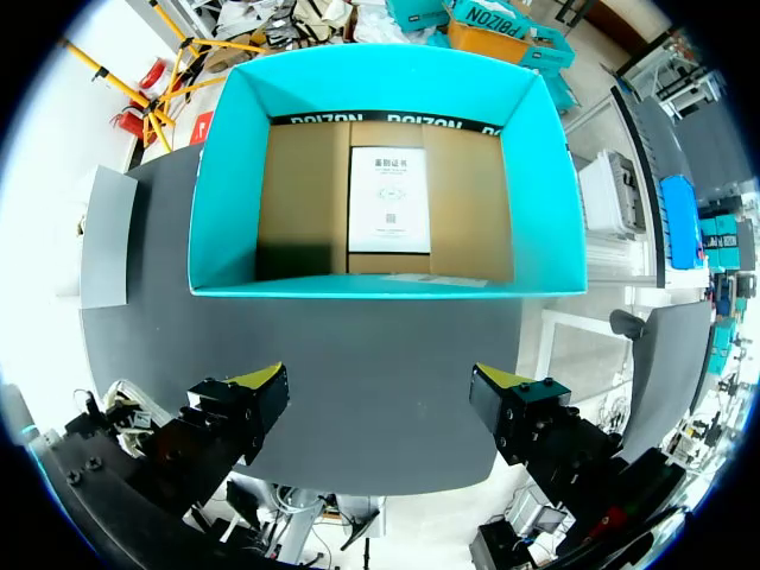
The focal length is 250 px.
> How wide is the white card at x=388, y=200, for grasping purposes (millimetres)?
About 113 millimetres across.
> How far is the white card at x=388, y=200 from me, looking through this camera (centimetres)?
About 35 centimetres.
